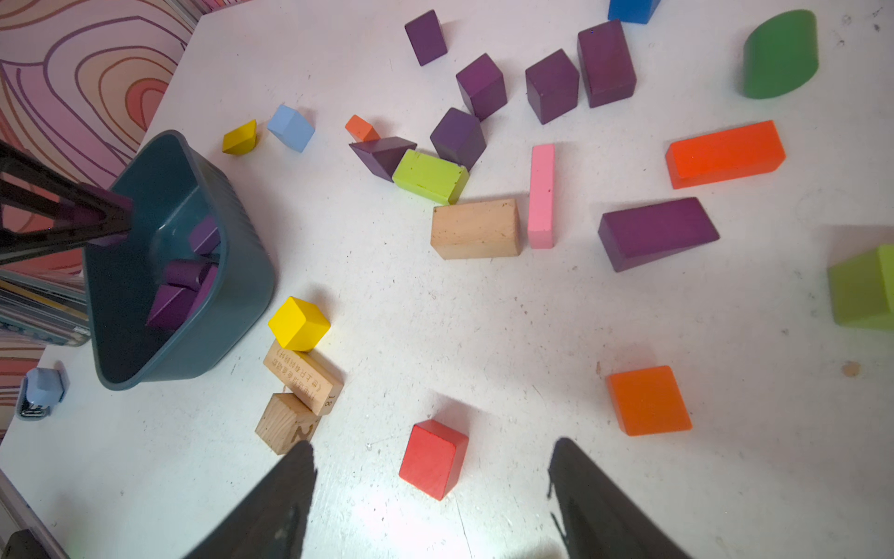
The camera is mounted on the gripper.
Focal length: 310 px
If a divider is placed between the red cube at (433, 458) and the purple wedge at (656, 232), on which side of it in the image does the red cube at (433, 458) end up, right or left?
A) right
B) left

B)

Relative to the purple wedge at (656, 232), is steering to the right a move toward or away from it?
A) toward
B) away from

A)

